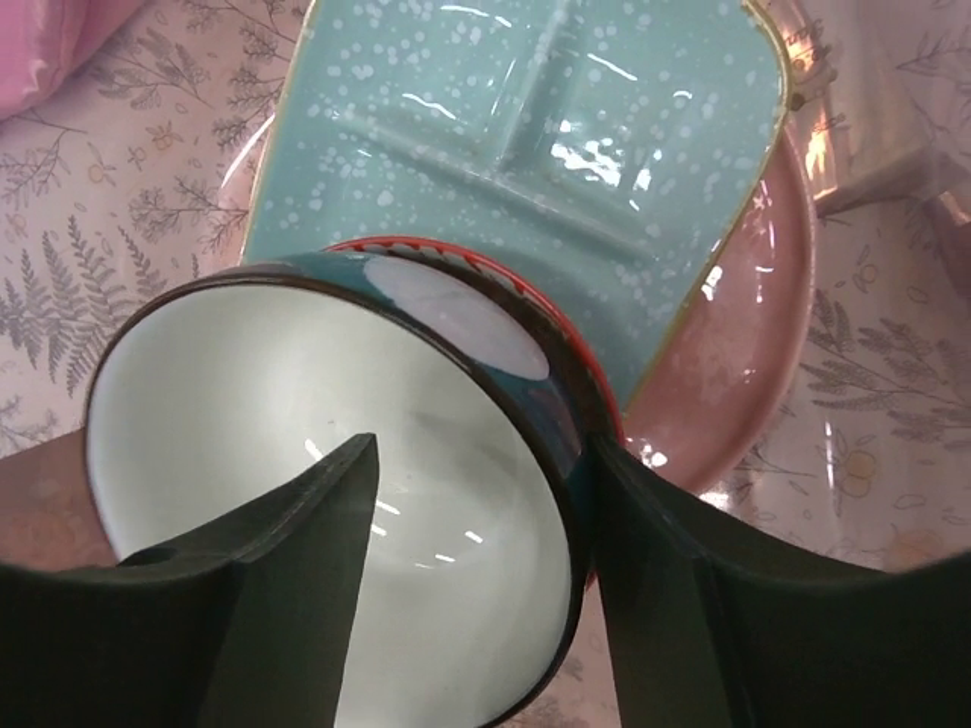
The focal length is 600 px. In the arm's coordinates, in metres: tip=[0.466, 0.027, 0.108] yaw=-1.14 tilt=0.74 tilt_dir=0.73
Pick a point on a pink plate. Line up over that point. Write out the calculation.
Pink plate: at (713, 393)
Spot straight below the gripper: (543, 381)
Offset right in the picture ≈ 0.063 m
Offset up in the picture ≈ 0.001 m
Picture right, in the arm's axes = (cos(yaw), sin(yaw)) = (cos(-1.14), sin(-1.14)) = (0.418, -0.909)
Picture up, in the arm's axes = (-sin(yaw), cos(yaw)) = (0.909, 0.418)
Move = offset right × picture right + offset up × picture up = 0.063 × (0.418, -0.909) + 0.001 × (0.909, 0.418) = (0.027, -0.057) m
New position = tip + move = (0.466, 0.027) + (0.027, -0.057) = (0.493, -0.030) m
Distance to move = √(0.027² + (-0.057)²) = 0.063 m
Lined up before the move (within 0.02 m)? 0.063 ≥ 0.02, so no
